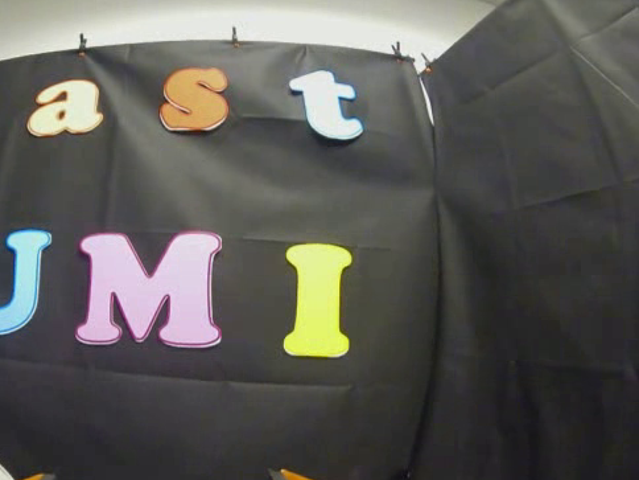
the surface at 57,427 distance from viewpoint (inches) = 29.9
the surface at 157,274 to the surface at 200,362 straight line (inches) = 10.0
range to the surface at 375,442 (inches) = 37.5
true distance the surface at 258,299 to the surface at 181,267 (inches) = 7.8
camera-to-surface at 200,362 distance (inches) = 35.1
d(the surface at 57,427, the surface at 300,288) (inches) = 27.1
